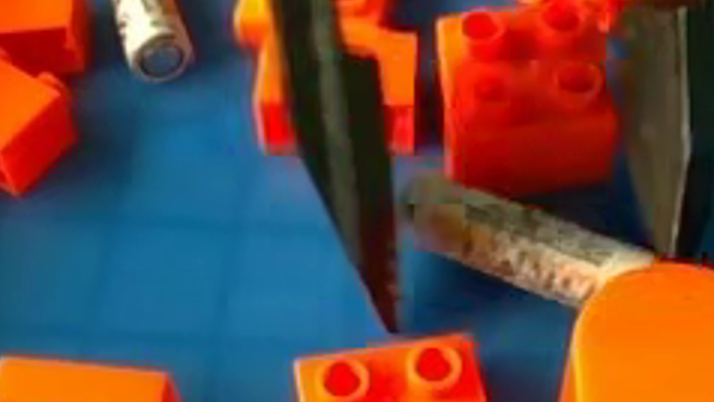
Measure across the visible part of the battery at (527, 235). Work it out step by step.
Physical span: about 1.4 cm
Edges: (509, 282), (538, 210)
Apparent span = sqrt((538 - 509)^2 + (282 - 210)^2) = 78 px
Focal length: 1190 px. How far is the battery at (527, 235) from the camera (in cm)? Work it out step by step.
Distance from the camera = focal length * physical span / apparent span = 1190 * 1.4 / 78 = 21.4 cm
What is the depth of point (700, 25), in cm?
18.2
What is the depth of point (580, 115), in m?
0.207
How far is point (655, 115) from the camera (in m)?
0.198
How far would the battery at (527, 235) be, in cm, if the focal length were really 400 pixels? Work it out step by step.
Distance from the camera = focal length * physical span / apparent span = 400 * 1.4 / 78 = 7.2 cm
